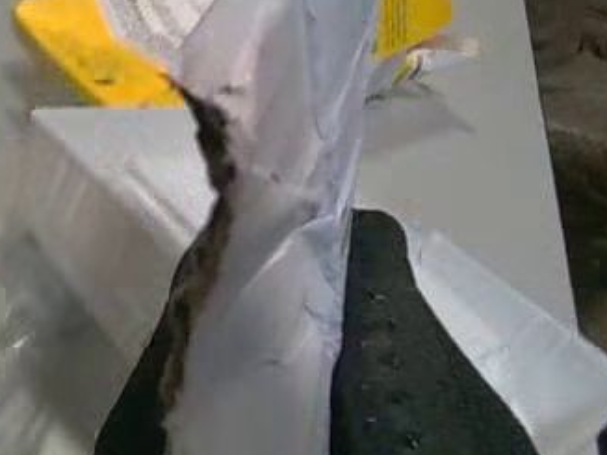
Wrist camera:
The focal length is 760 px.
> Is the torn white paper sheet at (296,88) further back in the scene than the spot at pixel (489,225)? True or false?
false
